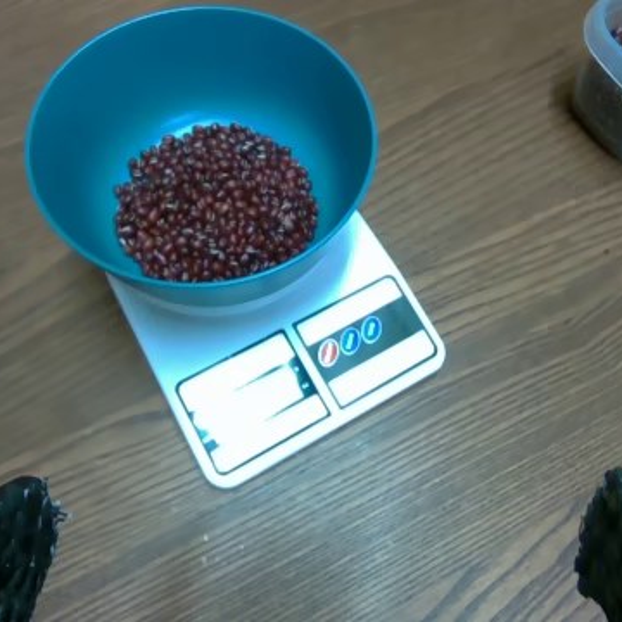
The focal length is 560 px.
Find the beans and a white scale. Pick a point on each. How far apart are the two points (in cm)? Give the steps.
Beans: at (215, 199), depth: about 31.4 cm
White scale: at (292, 370), depth: about 31.3 cm
Difference in the image plane: about 10.5 cm
Depth difference = 31.4 - 31.3 = 0.1 cm
Distance = sqrt(difference in the image plane^2 + depth difference^2) = sqrt(10.5^2 + 0.1^2) = 10.5 cm
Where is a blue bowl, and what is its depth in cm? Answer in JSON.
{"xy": [318, 104], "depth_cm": 32.2}
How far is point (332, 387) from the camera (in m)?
0.314
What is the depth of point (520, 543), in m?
0.303
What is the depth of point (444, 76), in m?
0.431
